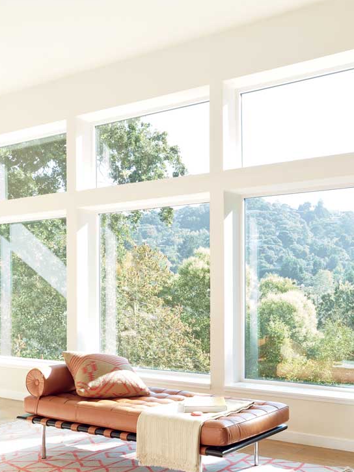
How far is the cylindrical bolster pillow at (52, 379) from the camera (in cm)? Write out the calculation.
Opposite edges: (25, 386), (72, 377)
Physical span ≈ 35.4 cm
Apparent span = √((72 - 25)² + (386 - 377)²) = 48 px
Focal length ≈ 640 px
Distance from the camera = focal length × physical span / apparent span = 640 × 35.4 / 48 = 472.0 cm
